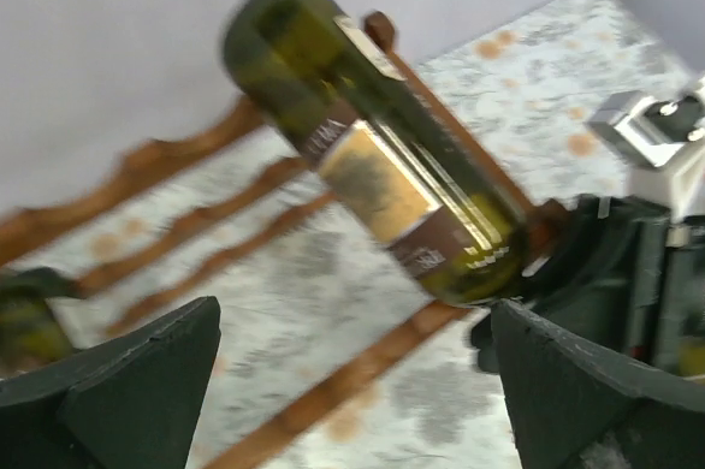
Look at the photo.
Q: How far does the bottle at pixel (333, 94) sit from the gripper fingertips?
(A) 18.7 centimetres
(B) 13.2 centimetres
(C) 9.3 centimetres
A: B
